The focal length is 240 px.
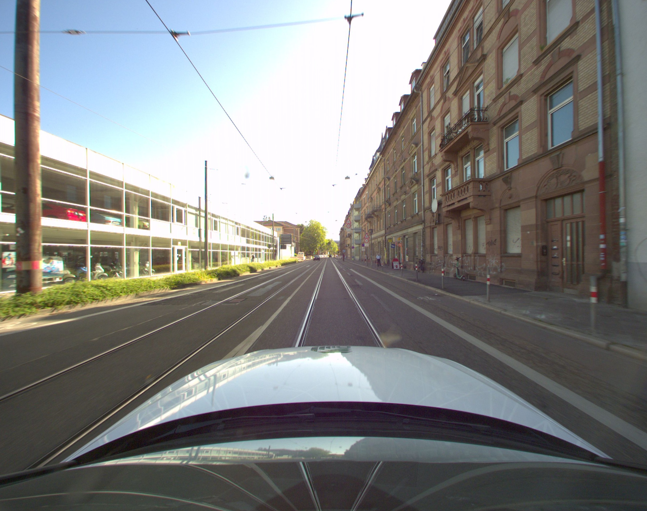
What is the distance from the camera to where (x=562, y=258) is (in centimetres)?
820

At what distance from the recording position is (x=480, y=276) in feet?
39.3

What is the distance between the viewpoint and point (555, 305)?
6.61 meters

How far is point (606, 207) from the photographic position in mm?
6559

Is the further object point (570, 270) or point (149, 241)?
point (149, 241)

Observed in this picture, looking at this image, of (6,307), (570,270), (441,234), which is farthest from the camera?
(441,234)

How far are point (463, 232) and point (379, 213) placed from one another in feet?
69.4

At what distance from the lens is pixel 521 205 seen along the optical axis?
9.44 m

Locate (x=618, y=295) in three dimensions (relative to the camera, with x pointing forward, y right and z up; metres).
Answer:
(6.18, 7.63, -1.01)

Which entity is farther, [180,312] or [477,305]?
[477,305]

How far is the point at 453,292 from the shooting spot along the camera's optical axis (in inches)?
374

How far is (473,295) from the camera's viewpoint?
28.0 ft

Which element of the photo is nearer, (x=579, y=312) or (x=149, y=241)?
(x=579, y=312)

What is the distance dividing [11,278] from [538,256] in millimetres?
21449

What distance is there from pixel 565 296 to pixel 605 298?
3.11 feet

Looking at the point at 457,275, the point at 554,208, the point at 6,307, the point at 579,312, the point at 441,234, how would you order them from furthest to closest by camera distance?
1. the point at 441,234
2. the point at 457,275
3. the point at 554,208
4. the point at 6,307
5. the point at 579,312

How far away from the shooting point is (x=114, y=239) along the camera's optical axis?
15605mm

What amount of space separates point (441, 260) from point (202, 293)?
14432mm

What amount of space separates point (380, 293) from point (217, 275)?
11.6 m

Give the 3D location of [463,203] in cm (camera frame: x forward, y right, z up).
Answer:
(1213, 705, 256)

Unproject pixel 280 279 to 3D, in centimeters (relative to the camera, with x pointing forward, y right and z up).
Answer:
(1558, -272, -150)

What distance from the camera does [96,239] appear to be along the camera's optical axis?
47.7ft

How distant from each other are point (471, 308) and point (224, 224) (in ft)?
92.2
